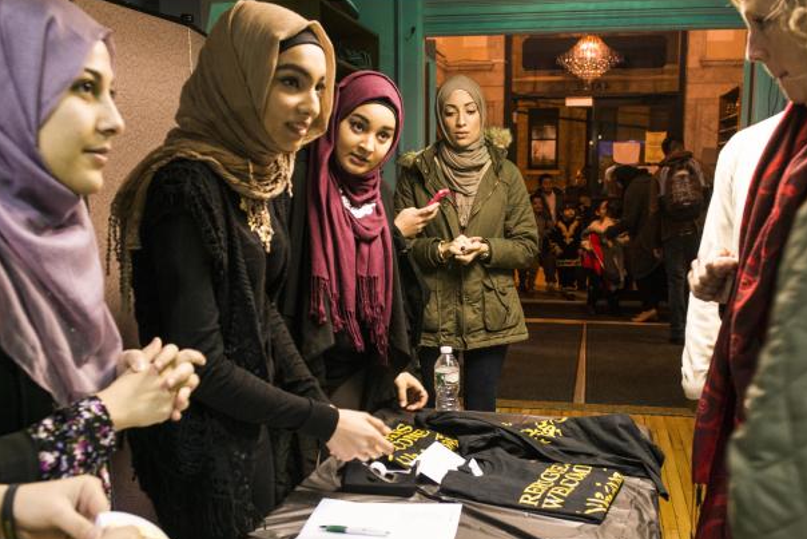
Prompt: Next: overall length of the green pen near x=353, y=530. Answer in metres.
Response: 0.12 metres

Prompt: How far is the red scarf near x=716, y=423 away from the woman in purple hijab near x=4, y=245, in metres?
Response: 1.17 metres

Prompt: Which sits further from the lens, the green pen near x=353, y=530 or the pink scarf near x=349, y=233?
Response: the pink scarf

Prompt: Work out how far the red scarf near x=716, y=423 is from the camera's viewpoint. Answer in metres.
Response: 1.82 metres

